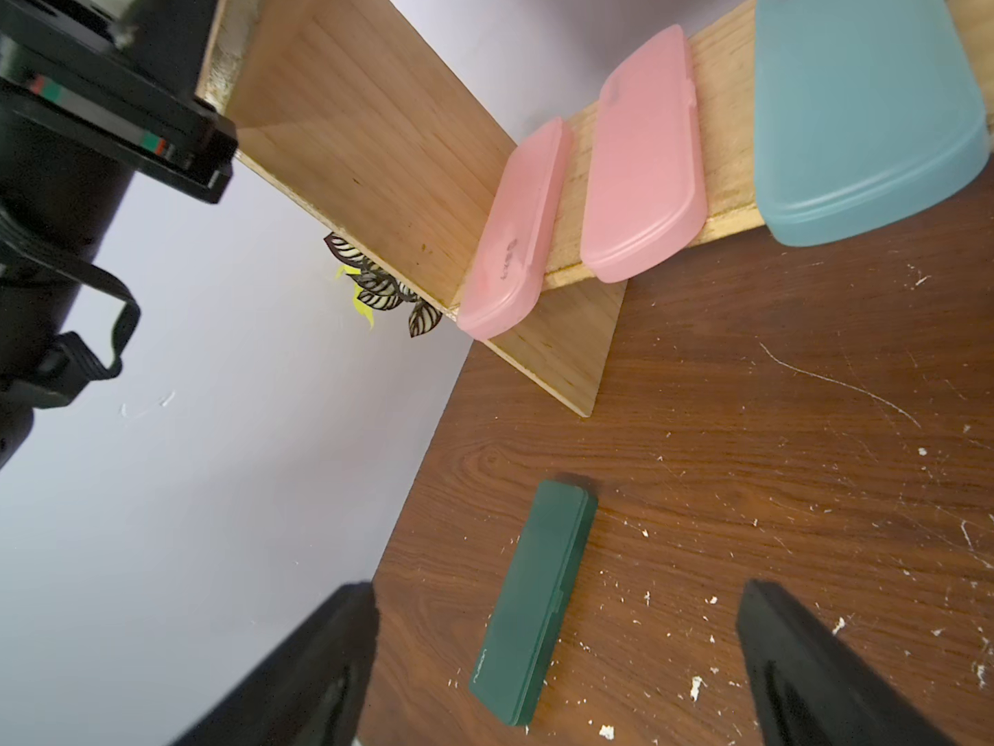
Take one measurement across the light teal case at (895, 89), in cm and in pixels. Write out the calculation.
Real span ≈ 9.8 cm
Edge pixels: (754, 89), (979, 89)
Span in the image = 979 - 754 = 225 px
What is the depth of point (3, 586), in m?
0.51
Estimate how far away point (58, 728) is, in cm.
53.6
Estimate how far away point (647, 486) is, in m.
0.45
